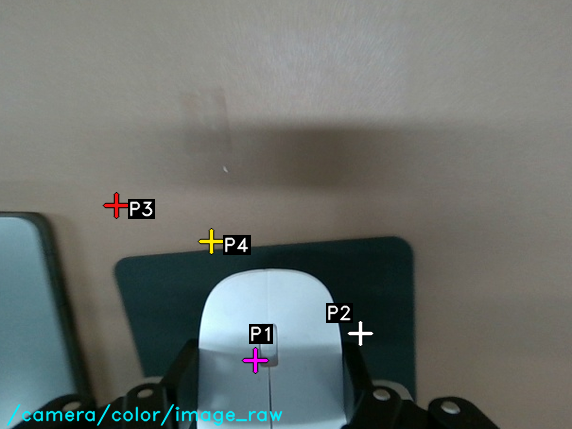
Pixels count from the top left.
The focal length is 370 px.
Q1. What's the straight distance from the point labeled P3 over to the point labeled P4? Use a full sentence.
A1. The actual distance between the point labeled P3 and the point labeled P4 is close to 5.5 centimetres.

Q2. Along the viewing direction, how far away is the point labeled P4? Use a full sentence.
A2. The camera sees the point labeled P4 at a depth of 19.9 centimetres.

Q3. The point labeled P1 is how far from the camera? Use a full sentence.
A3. The range from the camera to the point labeled P1 is 14.0 centimetres.

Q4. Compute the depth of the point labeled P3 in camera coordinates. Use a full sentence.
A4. The distance from the camera to the point labeled P3 is 19.9 centimetres.

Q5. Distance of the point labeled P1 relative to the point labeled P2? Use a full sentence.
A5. The real-world distance between the point labeled P2 and the point labeled P1 is approximately 8.3 centimetres.

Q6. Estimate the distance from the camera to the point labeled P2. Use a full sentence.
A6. The camera sees the point labeled P2 at a depth of 20.3 centimetres.

